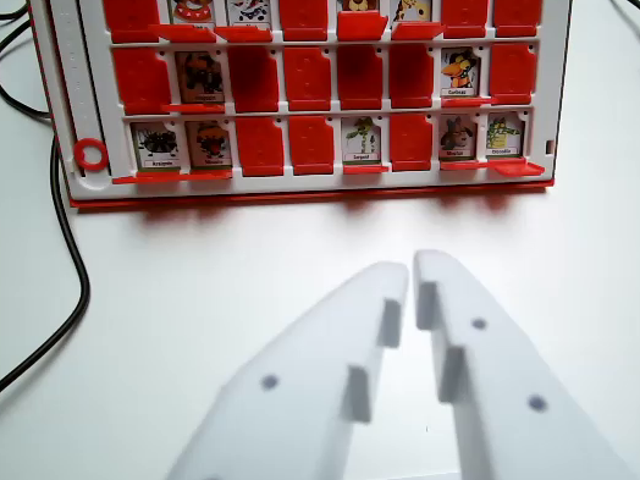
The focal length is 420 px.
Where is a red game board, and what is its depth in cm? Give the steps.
Location: (314, 67)
Endpoints: (45, 75), (562, 75)
Apparent span = 562 − 45 = 517 px
True span ≈ 30.5 cm
Distance = focal length × true span ÷ apparent span = 420 × 30.5 ÷ 517 = 24.8 cm
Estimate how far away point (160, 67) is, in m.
0.244
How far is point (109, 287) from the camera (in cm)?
24.1
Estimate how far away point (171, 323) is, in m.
0.232
